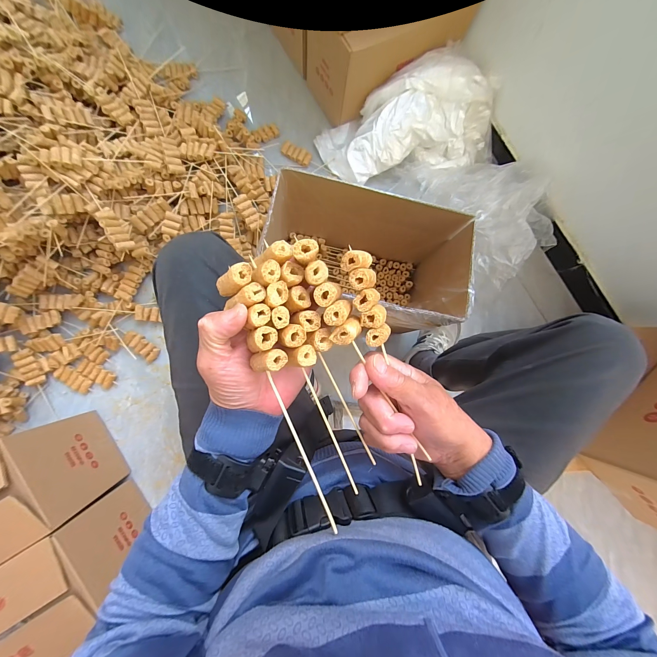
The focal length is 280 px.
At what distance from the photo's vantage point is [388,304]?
49.1 centimetres

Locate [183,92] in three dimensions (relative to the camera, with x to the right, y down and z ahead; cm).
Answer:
(-41.5, -67.6, 80.5)

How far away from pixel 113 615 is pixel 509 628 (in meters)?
0.309

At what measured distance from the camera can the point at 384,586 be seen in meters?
0.222

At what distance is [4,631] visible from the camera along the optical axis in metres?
0.472

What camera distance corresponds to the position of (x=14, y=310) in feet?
2.126

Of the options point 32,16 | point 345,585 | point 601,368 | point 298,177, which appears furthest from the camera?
point 32,16

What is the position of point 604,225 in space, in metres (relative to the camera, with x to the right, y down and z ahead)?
(0.886, -0.332, 0.903)

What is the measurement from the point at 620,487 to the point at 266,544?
756 millimetres

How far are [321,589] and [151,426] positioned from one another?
714 mm

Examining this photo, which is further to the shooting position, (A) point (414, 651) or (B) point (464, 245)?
(B) point (464, 245)

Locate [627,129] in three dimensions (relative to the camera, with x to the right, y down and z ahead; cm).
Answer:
(65.1, -43.3, 61.3)

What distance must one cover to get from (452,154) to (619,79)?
13.17 inches

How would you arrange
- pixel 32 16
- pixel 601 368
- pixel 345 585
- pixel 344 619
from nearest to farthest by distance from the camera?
1. pixel 344 619
2. pixel 345 585
3. pixel 601 368
4. pixel 32 16

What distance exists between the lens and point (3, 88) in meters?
0.626

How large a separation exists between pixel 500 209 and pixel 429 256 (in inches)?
8.86

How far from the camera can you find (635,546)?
874 mm

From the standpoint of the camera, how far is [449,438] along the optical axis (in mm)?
243

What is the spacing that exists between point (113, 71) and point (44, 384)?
0.833 m

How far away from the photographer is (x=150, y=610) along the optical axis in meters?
0.229

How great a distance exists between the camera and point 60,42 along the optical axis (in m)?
0.715

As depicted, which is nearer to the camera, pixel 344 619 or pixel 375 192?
pixel 344 619

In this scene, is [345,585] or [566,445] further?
[566,445]
